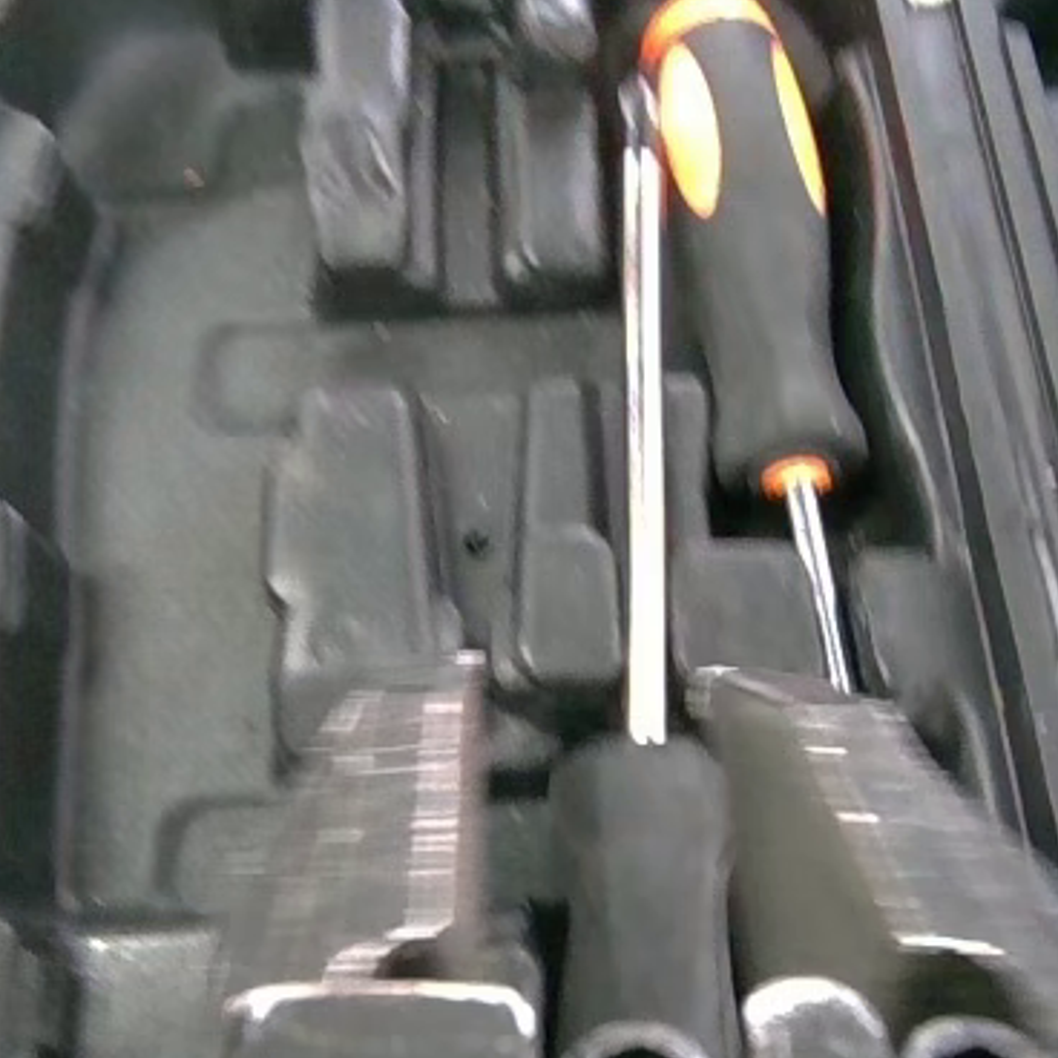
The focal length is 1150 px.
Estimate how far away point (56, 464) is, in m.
0.162
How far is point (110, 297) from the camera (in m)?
0.176
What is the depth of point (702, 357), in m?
0.158
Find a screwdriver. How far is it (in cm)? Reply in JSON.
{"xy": [748, 219], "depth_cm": 15.8}
